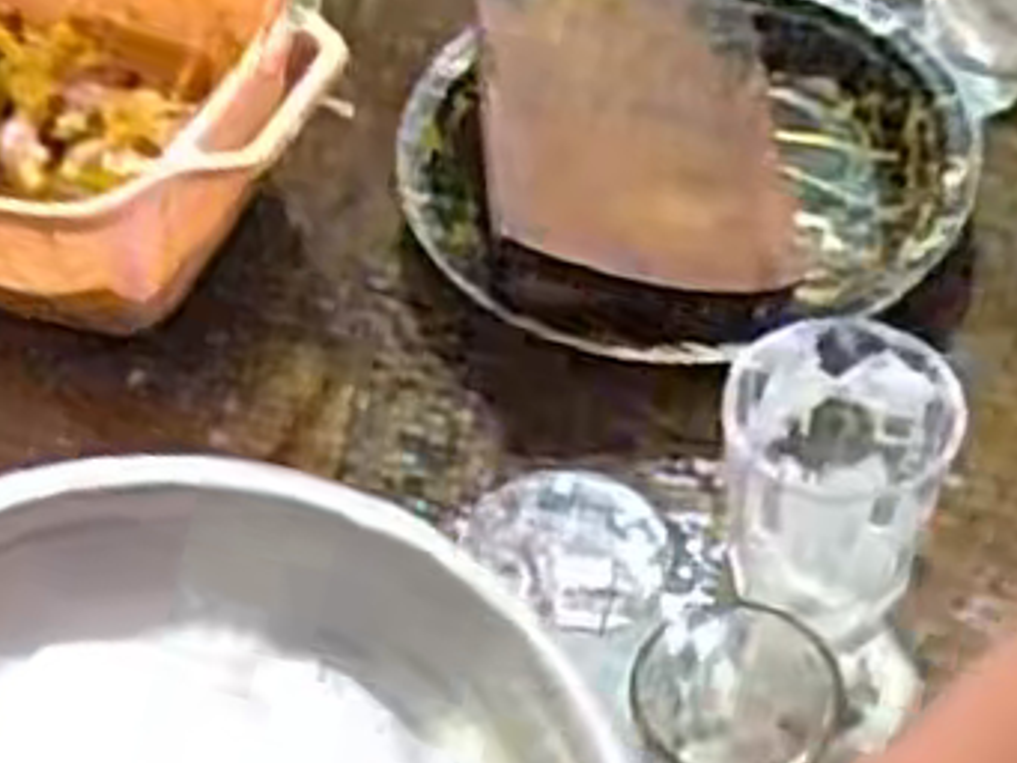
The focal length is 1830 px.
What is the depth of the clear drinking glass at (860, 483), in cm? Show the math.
Edges: (845, 317), (845, 651)
Actual span ≈ 12.1 cm
Span in the image = 651 - 317 = 334 px
Distance = focal length × actual span / span in the image = 1830 × 12.1 / 334 = 66.3 cm
